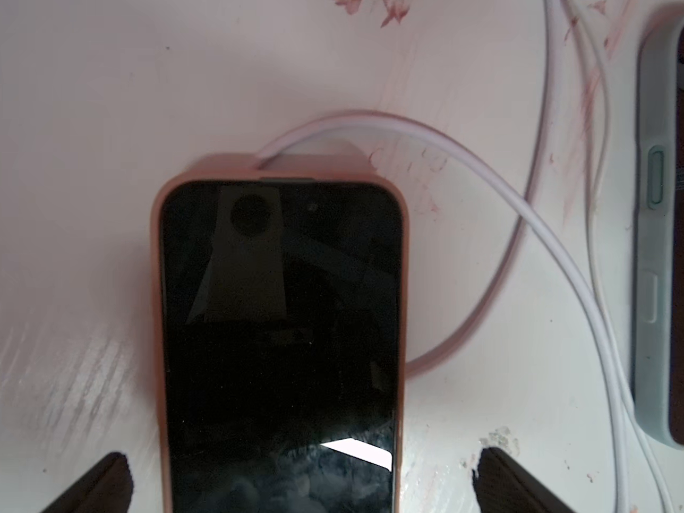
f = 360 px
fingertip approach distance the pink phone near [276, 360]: 2.3 centimeters
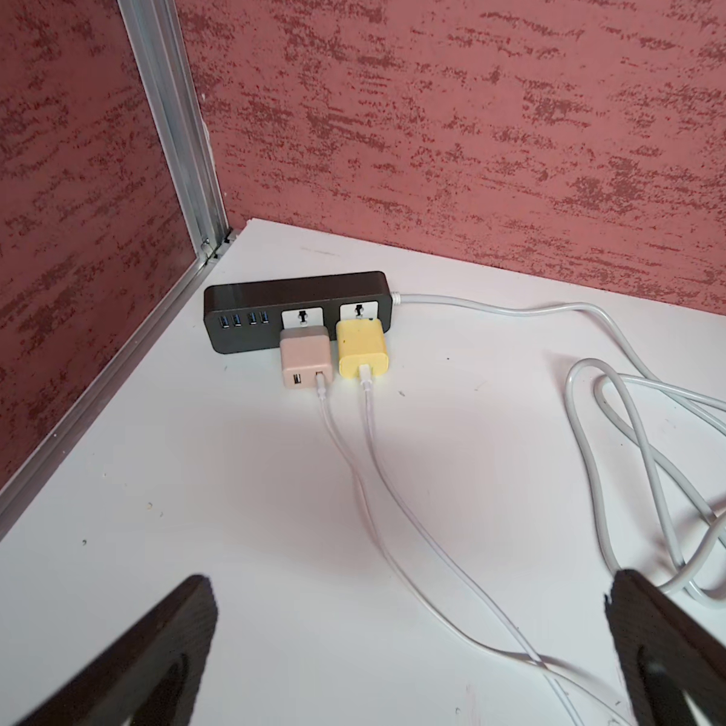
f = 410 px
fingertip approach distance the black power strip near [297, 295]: 27.4 centimeters
